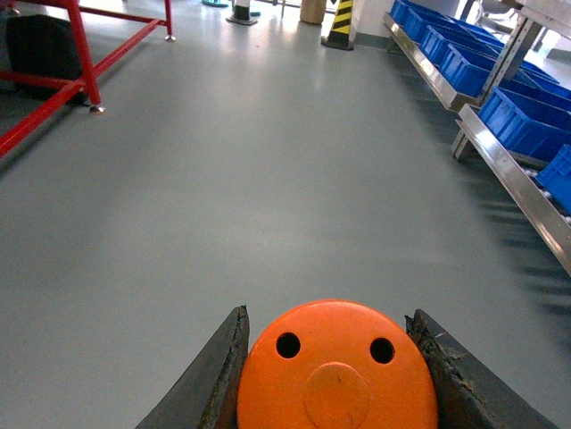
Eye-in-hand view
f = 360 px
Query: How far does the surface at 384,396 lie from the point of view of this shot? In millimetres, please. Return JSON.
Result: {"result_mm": 73}
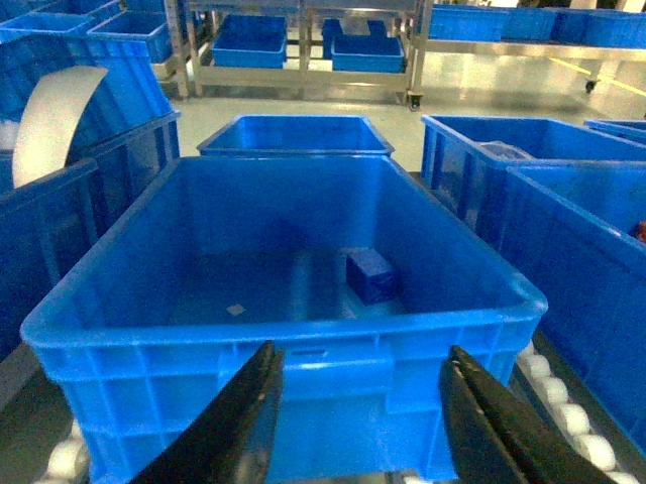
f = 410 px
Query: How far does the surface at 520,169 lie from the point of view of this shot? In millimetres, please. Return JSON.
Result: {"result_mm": 603}
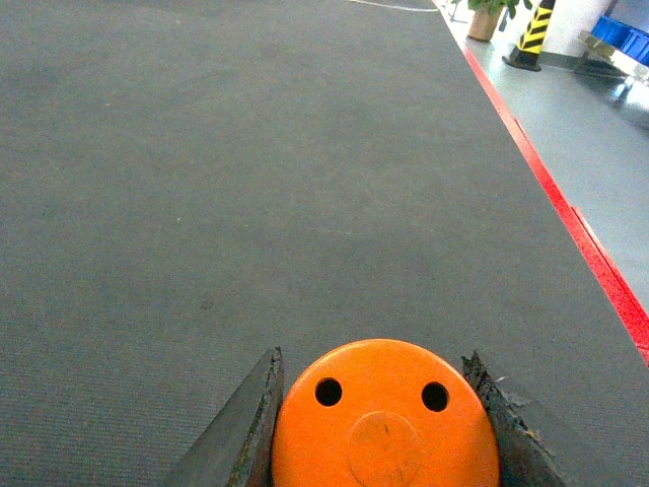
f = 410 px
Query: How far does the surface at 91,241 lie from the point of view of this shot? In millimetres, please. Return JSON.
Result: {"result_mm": 359}
